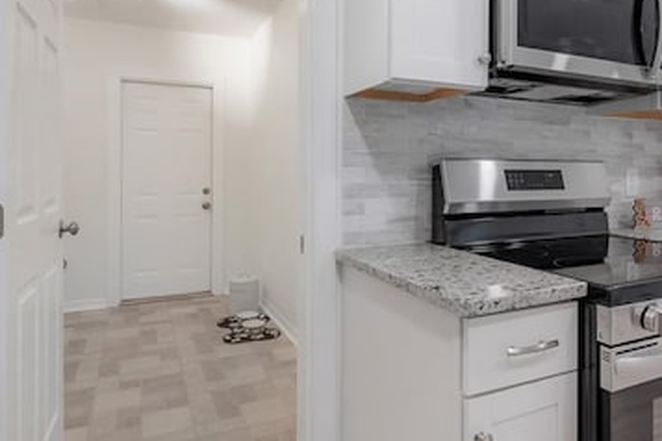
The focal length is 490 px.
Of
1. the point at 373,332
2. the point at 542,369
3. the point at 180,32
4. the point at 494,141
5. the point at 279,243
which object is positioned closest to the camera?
the point at 542,369

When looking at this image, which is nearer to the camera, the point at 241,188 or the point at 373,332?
the point at 373,332

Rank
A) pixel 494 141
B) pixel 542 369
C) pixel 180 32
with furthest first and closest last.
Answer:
pixel 180 32 > pixel 494 141 > pixel 542 369

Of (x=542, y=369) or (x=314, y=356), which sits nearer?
(x=542, y=369)

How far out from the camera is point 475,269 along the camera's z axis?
117 cm

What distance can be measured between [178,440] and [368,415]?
1213 mm

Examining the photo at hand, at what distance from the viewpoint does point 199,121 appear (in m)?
4.67

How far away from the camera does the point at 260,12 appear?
380 centimetres

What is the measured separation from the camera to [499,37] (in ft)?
4.18

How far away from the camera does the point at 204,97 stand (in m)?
4.65

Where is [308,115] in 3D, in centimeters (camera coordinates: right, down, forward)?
(-6, -32, 150)

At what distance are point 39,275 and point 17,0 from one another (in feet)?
2.66

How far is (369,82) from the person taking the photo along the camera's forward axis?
4.34 feet

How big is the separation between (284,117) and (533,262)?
2443mm

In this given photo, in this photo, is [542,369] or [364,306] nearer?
[542,369]

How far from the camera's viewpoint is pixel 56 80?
71.4 inches

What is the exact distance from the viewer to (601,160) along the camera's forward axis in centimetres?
191

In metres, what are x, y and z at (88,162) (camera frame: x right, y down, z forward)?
(-2.01, -0.51, 4.33)

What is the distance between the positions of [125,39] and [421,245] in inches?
149

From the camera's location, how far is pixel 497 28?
1281 millimetres

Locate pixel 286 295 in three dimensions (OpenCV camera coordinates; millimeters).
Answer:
(-292, 524, 3590)

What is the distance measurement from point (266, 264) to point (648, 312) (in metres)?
3.29

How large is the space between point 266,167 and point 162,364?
5.17ft
